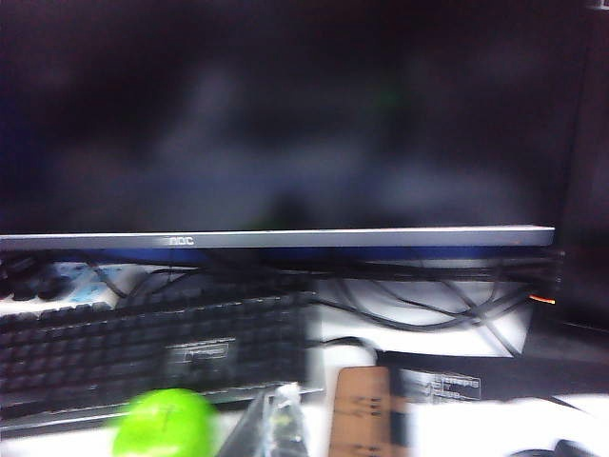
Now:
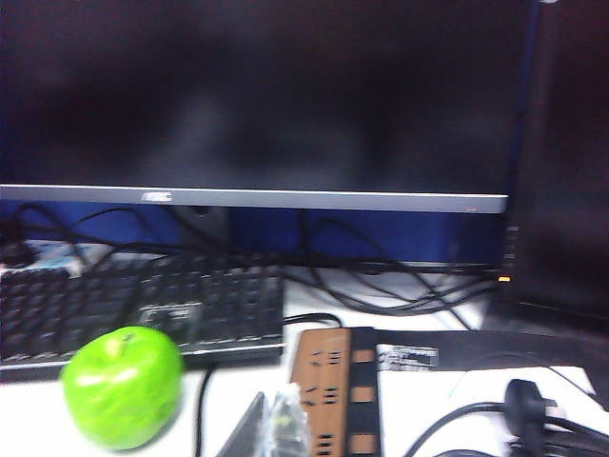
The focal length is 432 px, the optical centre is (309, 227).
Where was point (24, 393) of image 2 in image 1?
[78, 444]
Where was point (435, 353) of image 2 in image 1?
[477, 384]
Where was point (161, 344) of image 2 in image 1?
[201, 411]
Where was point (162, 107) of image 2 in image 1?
[175, 153]
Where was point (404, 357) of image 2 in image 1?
[446, 389]
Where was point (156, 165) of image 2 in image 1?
[176, 209]
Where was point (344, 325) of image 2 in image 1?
[380, 352]
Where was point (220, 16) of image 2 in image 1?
[225, 58]
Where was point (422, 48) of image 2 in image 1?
[453, 77]
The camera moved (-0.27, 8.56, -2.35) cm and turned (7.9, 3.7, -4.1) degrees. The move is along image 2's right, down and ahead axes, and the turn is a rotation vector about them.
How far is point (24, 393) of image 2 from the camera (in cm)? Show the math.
Match in image 1: (78, 444)
Lens distortion: small
Without the rotation = (78, 444) rotated by (-7.9, -3.7, 4.1) degrees = (0, 515)
Shift in y = 515 - 393 = 122 px
Pixels from centre = 515 - 227 = 288 px
Depth = (focal length * move down - pixels from centre * move ahead) / shift = (432 * 8.56 - 288 * (-2.35)) / 122 = (3697.92 - (-676.8)) / 122 = 4374.72 / 122 = 35.9 cm
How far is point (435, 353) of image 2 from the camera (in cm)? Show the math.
Match in image 1: (477, 384)
Lens distortion: small
Without the rotation = (477, 384) rotated by (-7.9, -3.7, 4.1) degrees = (441, 462)
Shift in y = 462 - 353 = 109 px
Pixels from centre = 462 - 227 = 235 px
Depth = (focal length * move down - pixels from centre * move ahead) / shift = (432 * 8.56 - 235 * (-2.35)) / 109 = (3697.92 - (-552.25)) / 109 = 4250.17 / 109 = 39.0 cm
